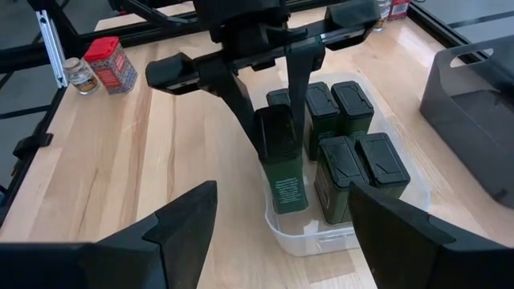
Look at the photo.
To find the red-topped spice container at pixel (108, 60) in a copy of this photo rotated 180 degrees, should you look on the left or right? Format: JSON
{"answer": "right"}
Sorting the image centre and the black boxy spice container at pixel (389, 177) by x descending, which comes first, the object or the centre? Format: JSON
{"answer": "the object"}
